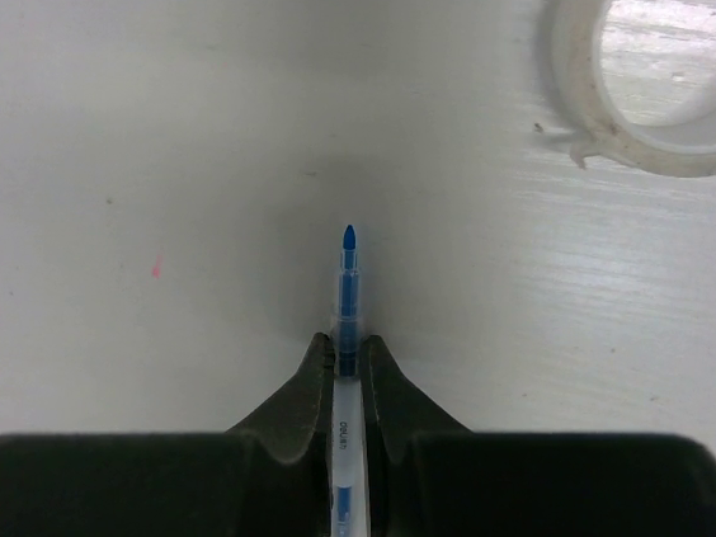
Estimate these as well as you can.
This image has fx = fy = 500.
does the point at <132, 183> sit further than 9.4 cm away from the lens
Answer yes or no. yes
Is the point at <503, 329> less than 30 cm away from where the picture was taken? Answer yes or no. yes
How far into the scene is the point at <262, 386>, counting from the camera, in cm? About 16.4 cm from the camera.
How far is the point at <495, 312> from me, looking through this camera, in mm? 136 mm, roughly.
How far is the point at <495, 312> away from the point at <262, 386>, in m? Around 0.079 m, point to point.
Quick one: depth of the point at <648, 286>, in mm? The point at <648, 286> sits about 125 mm away.
